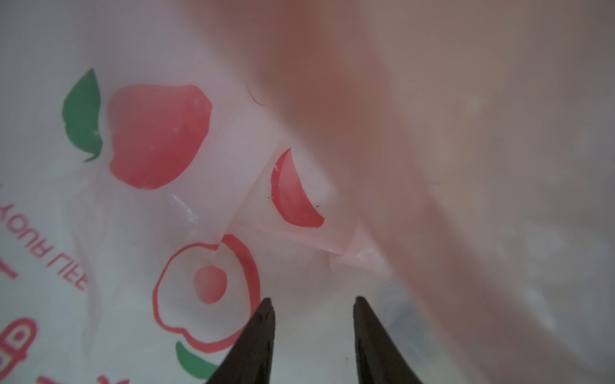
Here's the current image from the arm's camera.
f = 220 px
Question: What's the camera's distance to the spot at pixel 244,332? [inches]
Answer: 2.8 in

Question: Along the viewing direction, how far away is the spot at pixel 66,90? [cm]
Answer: 9.3 cm

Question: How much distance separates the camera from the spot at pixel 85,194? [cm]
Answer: 9.7 cm

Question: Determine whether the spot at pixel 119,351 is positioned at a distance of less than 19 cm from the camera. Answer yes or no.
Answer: Yes

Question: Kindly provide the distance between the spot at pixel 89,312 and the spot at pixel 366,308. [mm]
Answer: 122 mm

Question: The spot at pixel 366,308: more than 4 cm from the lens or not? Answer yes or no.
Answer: Yes

